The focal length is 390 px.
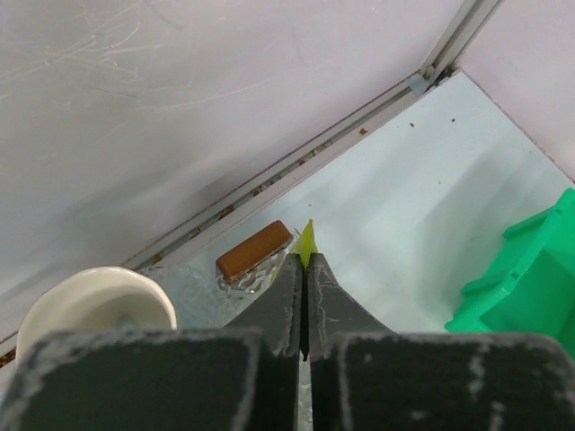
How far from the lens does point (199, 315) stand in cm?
34.0

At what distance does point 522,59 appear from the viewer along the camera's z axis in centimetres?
45.3

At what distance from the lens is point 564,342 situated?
369 mm

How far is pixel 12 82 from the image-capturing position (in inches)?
6.56

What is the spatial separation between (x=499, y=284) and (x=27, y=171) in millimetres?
351

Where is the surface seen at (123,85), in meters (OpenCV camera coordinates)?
(-0.085, -0.068, 0.208)

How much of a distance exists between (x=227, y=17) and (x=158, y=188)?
156 millimetres

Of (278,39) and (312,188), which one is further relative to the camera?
(312,188)

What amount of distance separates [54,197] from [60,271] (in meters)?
0.11

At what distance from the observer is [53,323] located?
230 millimetres

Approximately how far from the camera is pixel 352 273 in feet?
1.24

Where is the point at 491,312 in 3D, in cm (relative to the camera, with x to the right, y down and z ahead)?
(21.1, 10.0, 38.3)

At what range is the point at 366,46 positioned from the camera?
0.36 metres

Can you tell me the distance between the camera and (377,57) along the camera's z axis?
404mm

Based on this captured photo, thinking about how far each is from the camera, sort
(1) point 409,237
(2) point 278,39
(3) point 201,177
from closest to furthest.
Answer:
(2) point 278,39 < (3) point 201,177 < (1) point 409,237

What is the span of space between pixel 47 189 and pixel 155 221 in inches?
5.43

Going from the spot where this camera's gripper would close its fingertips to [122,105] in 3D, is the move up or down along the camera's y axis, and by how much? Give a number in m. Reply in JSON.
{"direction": "up", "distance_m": 0.080}

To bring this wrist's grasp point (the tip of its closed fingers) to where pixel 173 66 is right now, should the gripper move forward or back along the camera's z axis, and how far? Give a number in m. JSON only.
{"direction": "forward", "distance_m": 0.072}

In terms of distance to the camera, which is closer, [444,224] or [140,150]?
[140,150]

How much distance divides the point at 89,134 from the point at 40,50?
0.06 metres

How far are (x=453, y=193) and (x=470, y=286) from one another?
113 mm

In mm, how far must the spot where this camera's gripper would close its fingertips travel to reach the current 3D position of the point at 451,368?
118

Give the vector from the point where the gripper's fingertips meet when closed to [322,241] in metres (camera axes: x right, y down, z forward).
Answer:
(0.028, 0.006, 0.235)

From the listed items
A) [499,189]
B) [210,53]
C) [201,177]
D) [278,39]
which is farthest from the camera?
[499,189]

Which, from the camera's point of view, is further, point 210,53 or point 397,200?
point 397,200

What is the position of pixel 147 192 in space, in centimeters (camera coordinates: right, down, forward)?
(-11.1, -1.8, 31.7)

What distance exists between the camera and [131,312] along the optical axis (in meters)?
0.30
